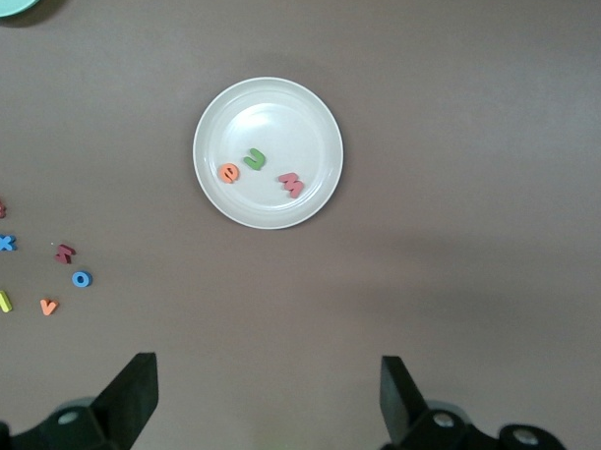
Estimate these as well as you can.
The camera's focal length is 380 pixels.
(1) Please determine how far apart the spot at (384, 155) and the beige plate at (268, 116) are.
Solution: 16.7 cm
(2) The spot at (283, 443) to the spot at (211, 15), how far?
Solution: 65.7 cm
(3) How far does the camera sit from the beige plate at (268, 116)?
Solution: 51.1 cm
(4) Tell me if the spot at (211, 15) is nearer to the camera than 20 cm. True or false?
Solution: false
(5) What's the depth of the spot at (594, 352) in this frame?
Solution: 58.5 cm
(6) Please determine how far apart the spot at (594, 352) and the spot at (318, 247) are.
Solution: 45.9 cm
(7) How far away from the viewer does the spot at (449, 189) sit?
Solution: 53.5 cm
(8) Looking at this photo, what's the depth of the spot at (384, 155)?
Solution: 52.6 cm
